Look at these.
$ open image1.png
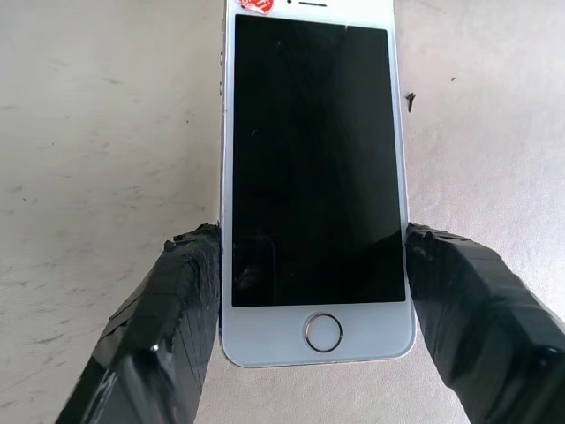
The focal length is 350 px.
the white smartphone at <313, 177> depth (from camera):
9.9 cm
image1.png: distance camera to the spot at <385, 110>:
10.7 cm
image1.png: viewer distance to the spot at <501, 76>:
14.2 cm
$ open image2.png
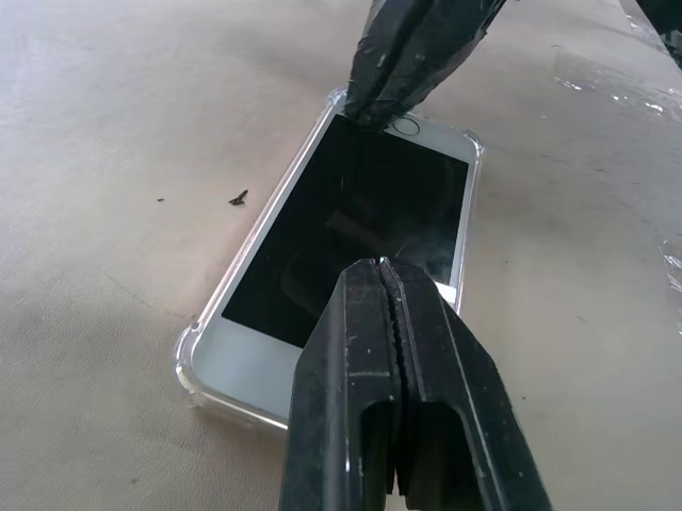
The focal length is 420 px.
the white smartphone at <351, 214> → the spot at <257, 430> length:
6.5 cm
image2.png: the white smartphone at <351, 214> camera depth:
12.4 cm
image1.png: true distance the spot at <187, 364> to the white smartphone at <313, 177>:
5.8 cm
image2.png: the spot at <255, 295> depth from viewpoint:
10.2 cm
